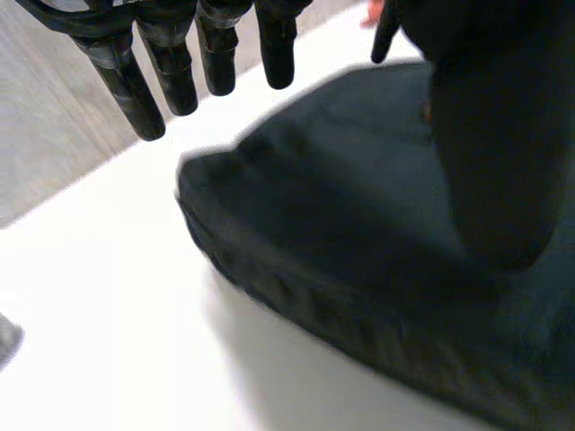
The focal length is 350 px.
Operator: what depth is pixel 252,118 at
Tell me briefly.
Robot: 458 mm from the camera.
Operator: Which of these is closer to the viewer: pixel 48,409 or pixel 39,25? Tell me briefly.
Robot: The nearer one is pixel 48,409.
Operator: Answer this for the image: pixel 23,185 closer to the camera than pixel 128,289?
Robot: Nope
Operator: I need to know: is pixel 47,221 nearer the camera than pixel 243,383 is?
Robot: Nope
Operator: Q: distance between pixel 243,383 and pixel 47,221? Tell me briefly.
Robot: It comes to 448 mm.
